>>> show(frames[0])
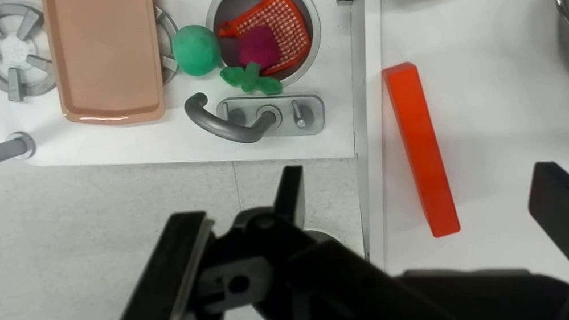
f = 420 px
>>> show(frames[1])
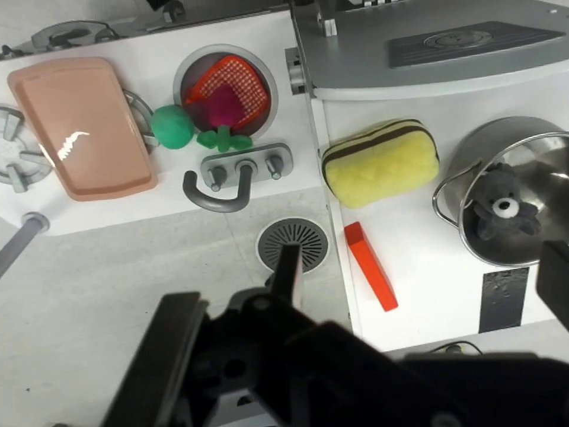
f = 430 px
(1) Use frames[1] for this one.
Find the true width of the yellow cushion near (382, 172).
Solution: Roughly 0.054 m.
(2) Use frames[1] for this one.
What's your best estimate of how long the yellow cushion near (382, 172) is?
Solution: close to 0.084 m
